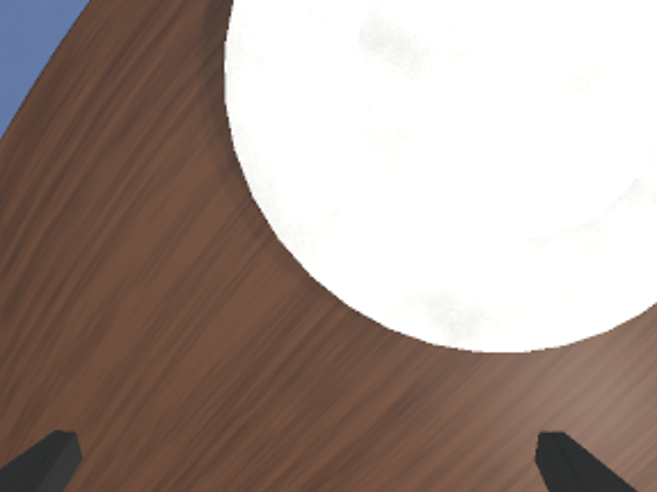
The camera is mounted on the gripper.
what is distance of the plate at (495, 81) to the camera
[a] 0.130 metres
[b] 0.264 metres

b

Say the depth of point (181, 305).
[a] 0.645 metres
[b] 1.375 metres
[c] 0.142 metres
[d] 0.303 metres

d

At what distance from the camera does point (243, 191) appear?
[a] 0.149 metres
[b] 0.286 metres

b

How far away does point (56, 159) sit from the point where this was shot?
[a] 0.496 metres
[b] 0.284 metres

b

In this picture, how far from the camera is point (236, 28)?
[a] 0.252 metres
[b] 0.061 metres
[c] 0.124 metres

a

